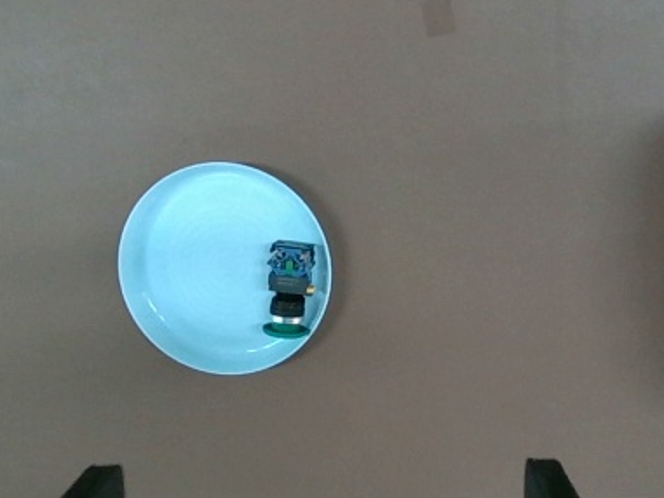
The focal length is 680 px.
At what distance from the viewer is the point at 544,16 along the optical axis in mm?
521

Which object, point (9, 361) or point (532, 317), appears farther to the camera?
point (9, 361)

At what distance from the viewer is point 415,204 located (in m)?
0.565

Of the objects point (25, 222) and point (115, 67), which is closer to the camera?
point (115, 67)

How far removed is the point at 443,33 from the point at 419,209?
14.5 cm

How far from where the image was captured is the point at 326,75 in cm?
55.5

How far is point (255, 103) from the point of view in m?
0.568

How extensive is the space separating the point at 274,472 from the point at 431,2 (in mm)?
436

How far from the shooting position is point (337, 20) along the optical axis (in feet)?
1.788

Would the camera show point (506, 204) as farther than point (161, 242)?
No

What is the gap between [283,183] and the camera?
578 mm

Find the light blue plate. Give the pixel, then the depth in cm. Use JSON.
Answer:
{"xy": [229, 269], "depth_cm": 59.6}

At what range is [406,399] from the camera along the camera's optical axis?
59.9 cm

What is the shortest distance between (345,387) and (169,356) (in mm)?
156

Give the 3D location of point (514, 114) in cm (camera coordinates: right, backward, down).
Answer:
(14.9, -53.8, -11.0)

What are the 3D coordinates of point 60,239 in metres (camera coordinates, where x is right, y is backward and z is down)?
(-0.242, -0.618, -0.009)

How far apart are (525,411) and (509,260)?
13.5 cm

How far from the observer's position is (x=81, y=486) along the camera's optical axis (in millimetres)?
142
